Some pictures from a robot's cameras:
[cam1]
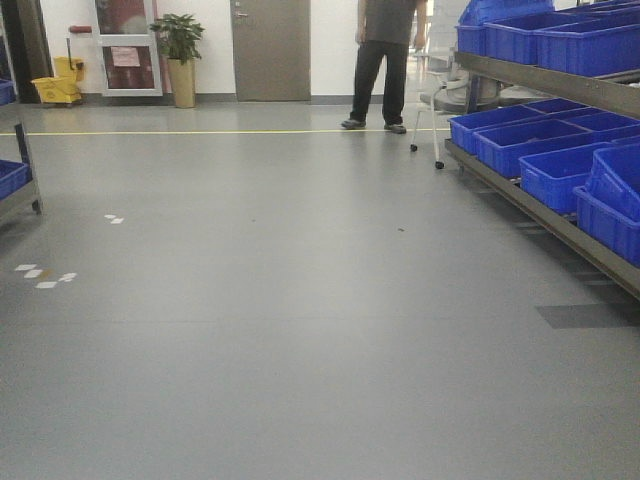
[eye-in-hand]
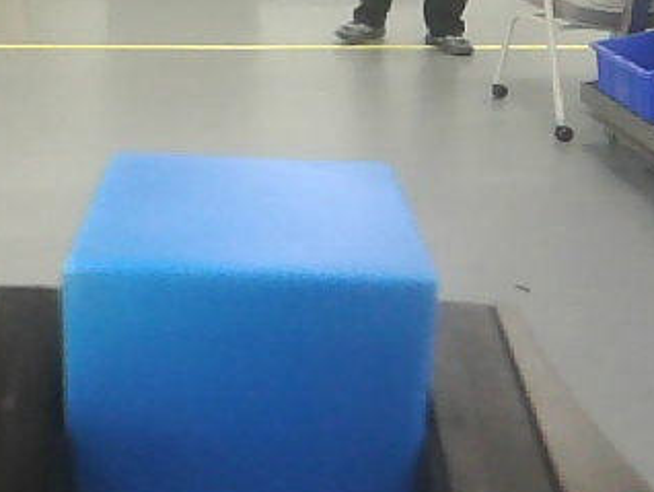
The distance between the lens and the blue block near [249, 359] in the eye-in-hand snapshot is 0.09 m.
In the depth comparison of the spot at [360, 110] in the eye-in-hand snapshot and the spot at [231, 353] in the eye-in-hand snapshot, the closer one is the spot at [231, 353] in the eye-in-hand snapshot.
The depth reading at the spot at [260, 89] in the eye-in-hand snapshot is 3.50 m.
